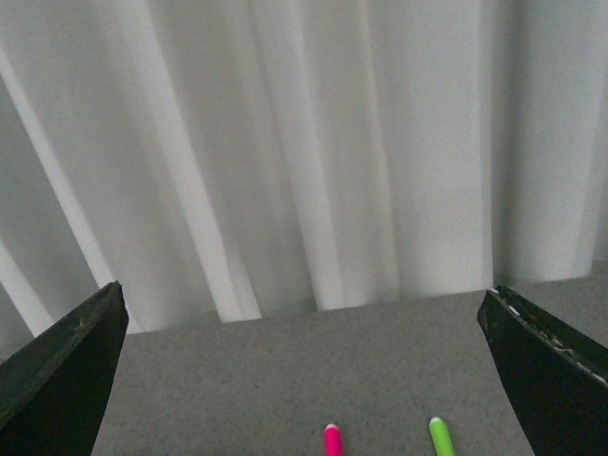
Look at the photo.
Suppose the image is cut in two down the middle and only the right piece is saved. Is the green marker located at (x=437, y=428) in the saved piece?
Answer:
yes
If I poke the green marker located at (x=437, y=428) on its right side, will it slide toward the centre of the photo?
Answer:
yes
